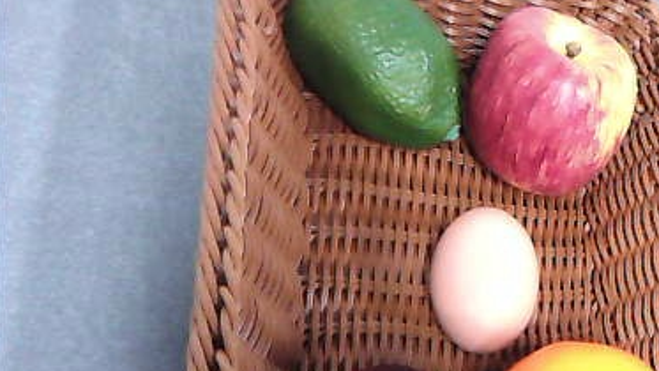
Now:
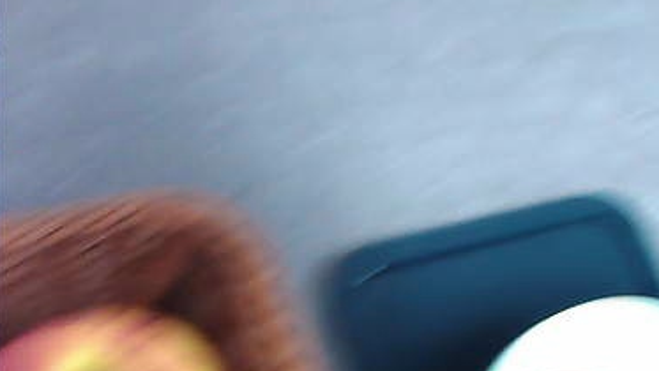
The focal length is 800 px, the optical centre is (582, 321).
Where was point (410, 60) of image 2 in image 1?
out of view
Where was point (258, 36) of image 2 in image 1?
out of view
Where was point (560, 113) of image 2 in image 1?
out of view
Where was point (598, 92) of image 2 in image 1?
out of view
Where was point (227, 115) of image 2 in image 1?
out of view
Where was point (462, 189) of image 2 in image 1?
out of view
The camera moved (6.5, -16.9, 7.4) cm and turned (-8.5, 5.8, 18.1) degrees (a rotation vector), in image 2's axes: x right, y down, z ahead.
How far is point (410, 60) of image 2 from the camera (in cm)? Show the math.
Match in image 1: out of view, so can't triangulate
Estimated depth ≈ 42.0 cm
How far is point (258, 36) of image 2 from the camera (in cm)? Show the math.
Match in image 1: out of view, so can't triangulate
Estimated depth ≈ 39.2 cm
